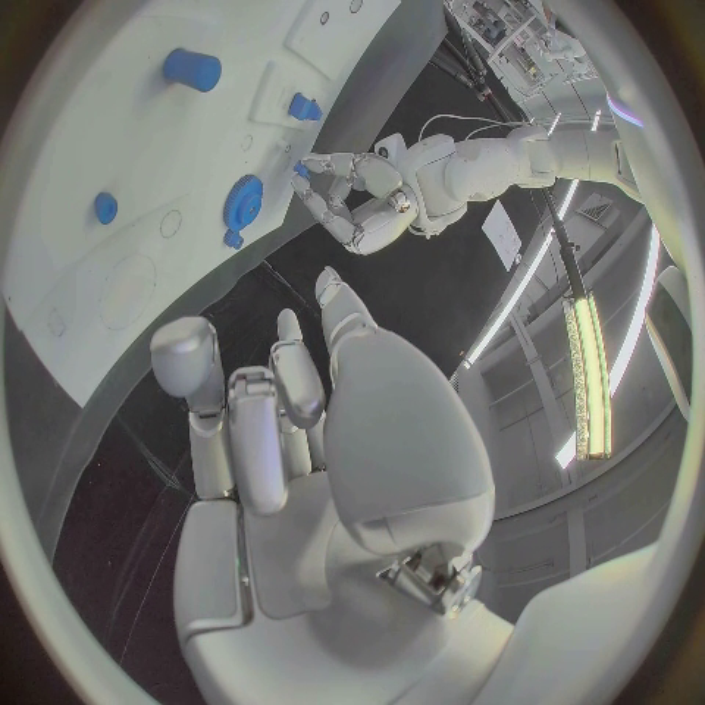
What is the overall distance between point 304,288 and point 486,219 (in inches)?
42.72

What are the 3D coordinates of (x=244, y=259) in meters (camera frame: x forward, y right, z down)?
(0.313, -0.180, -0.132)

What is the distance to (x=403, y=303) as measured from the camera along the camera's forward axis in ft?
3.442

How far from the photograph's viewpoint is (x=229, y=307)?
74.1cm

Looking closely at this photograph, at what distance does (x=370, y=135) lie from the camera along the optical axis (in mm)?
471

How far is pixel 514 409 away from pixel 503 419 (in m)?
0.264

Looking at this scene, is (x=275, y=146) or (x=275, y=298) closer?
(x=275, y=146)

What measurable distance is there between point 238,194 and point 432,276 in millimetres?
1027

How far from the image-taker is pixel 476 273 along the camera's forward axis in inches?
37.82

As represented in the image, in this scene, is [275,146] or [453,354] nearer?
[275,146]

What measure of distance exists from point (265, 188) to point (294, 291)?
81.1cm

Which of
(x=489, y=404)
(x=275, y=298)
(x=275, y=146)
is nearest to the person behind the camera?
(x=275, y=146)

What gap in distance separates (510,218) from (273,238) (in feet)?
4.232

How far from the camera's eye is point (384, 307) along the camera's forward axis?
1065 millimetres

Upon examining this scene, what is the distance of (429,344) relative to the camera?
1.097 meters

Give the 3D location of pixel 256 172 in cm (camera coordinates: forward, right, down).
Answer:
(19.3, -11.0, -17.8)

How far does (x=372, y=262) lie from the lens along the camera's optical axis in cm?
100.2

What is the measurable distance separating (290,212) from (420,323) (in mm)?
893

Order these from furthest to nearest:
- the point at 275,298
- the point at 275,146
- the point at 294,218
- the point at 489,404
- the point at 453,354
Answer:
the point at 489,404, the point at 453,354, the point at 275,298, the point at 294,218, the point at 275,146

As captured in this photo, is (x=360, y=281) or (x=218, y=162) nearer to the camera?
(x=218, y=162)

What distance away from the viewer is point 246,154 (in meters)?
0.157

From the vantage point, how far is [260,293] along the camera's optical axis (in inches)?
34.53

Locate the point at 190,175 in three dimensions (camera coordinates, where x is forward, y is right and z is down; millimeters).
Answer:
(112, -132, -120)
